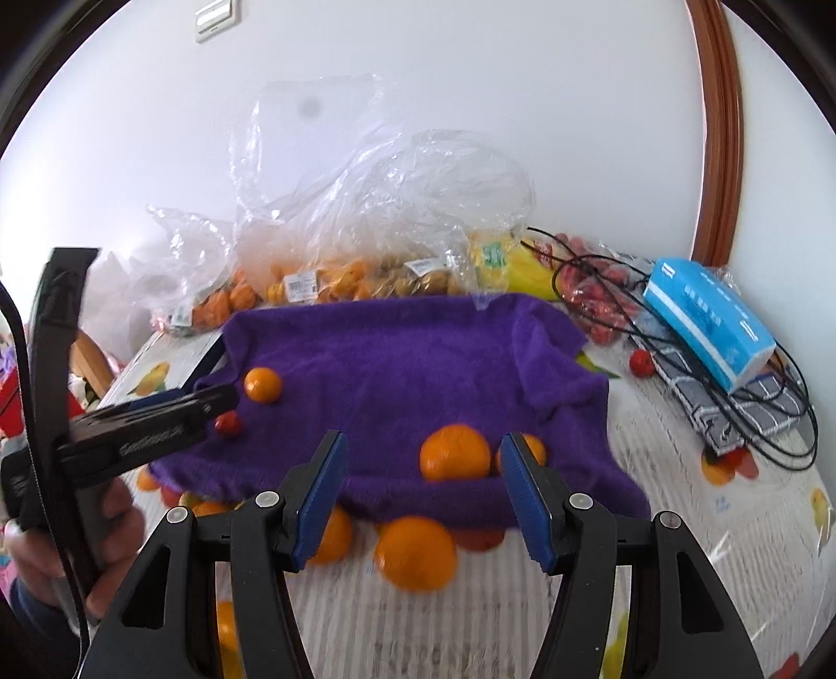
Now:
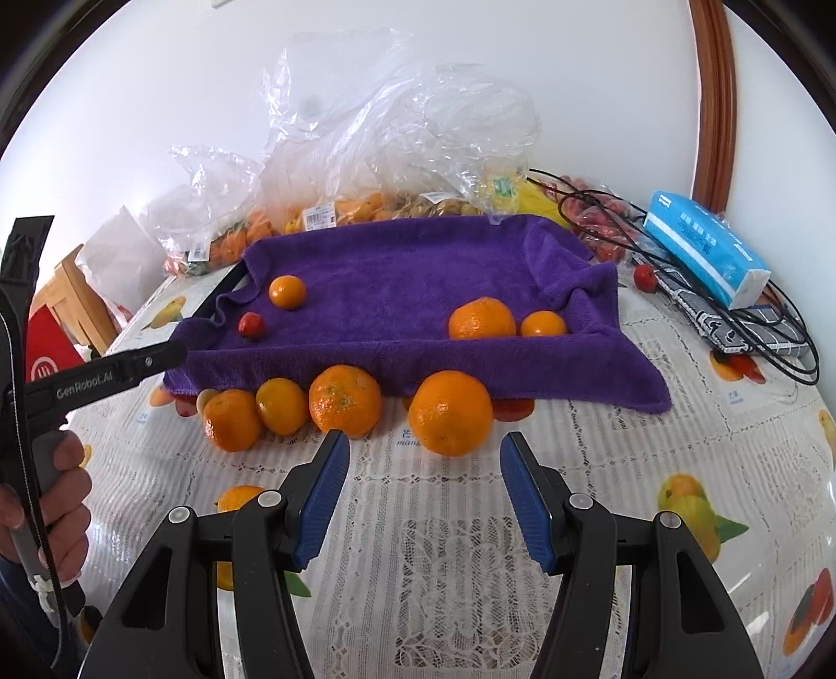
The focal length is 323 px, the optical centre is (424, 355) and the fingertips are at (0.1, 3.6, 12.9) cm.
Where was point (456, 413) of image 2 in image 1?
[421, 563]
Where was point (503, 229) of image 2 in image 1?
[491, 312]
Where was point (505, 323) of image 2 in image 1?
[479, 457]
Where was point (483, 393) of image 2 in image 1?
[449, 540]
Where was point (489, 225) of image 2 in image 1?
[475, 310]
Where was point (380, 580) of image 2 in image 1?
out of view
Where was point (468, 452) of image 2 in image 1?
[432, 589]
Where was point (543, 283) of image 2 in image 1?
[528, 389]
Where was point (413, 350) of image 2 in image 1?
[381, 490]
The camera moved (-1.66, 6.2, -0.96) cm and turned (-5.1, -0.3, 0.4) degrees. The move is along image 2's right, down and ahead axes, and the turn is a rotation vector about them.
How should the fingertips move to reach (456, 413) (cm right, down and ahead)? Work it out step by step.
Match in image 1: (421, 563)
Lens distortion: too large to triangulate
Depth ≈ 14.8 cm
Right of the camera = (x - centre x) × depth / focal length = (456 - 424) × 14.8 / 323 = 1.5 cm
Down from the camera = (y - centre y) × depth / focal length = (413 - 355) × 14.8 / 323 = 2.7 cm
Offset = (right, down, depth) - fingertips = (1.5, 2.7, 14.8) - (0.1, 3.6, 12.9) = (1.4, -0.9, 1.9) cm
Would closing now pinch that exact spot? no
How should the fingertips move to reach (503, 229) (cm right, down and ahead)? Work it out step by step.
Match in image 1: (491, 312)
Lens distortion: too large to triangulate
Depth ≈ 31.4 cm
Right of the camera ≈ 8.3 cm
Down from the camera ≈ -13.3 cm
Offset = (right, down, depth) - fingertips = (8.3, -13.3, 31.4) - (0.1, 3.6, 12.9) = (8.2, -16.9, 18.5) cm
Would closing now pinch that exact spot? no
